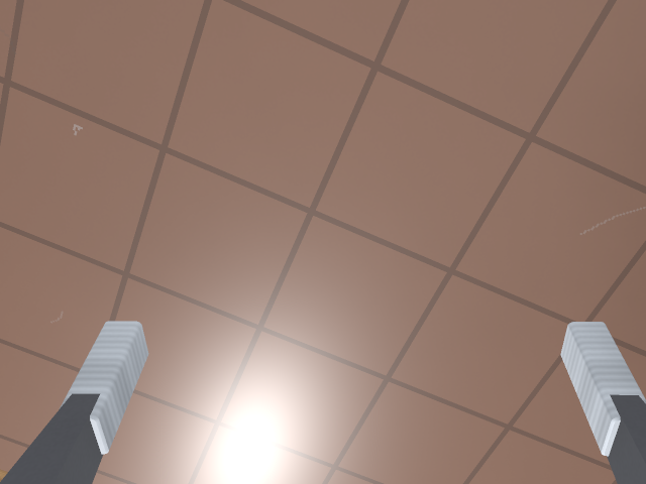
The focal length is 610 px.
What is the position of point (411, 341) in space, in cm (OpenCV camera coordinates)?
(2.7, 3.1, 18.7)

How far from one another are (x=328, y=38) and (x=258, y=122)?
0.03 meters

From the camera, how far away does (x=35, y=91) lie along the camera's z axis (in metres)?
0.17

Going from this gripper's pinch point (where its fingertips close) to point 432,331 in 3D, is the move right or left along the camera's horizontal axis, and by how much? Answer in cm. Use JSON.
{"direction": "right", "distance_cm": 2.5}

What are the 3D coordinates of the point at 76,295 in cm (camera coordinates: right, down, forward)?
(-7.7, 1.7, 19.4)

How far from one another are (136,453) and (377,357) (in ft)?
0.32

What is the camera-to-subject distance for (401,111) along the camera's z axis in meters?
0.16

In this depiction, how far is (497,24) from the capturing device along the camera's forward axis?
14.4 centimetres

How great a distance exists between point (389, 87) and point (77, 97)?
8.2cm

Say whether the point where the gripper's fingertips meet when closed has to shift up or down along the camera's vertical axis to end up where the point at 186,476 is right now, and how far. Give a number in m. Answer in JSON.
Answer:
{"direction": "down", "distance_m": 0.060}

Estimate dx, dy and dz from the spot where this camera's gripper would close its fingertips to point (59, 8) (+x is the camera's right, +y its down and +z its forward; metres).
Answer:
(-0.074, -0.083, -0.002)

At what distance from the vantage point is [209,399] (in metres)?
0.21

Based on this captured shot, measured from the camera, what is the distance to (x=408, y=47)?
0.489 feet

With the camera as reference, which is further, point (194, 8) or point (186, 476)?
point (186, 476)

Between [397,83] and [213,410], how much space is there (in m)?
0.12

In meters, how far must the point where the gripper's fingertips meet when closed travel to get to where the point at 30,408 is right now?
0.13

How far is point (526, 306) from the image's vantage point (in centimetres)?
17.7

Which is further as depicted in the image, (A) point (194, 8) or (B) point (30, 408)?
(B) point (30, 408)

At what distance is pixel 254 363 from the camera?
0.650 ft

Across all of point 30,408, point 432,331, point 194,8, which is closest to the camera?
point 194,8

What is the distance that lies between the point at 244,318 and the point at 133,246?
0.04 m

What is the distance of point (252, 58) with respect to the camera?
15.5 cm

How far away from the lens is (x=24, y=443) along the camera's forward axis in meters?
0.23

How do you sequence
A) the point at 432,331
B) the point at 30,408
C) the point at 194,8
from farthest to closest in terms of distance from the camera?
1. the point at 30,408
2. the point at 432,331
3. the point at 194,8

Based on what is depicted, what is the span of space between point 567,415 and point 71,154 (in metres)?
0.17

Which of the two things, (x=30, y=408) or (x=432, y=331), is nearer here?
(x=432, y=331)

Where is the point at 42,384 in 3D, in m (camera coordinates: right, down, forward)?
(-0.095, 0.049, 0.213)
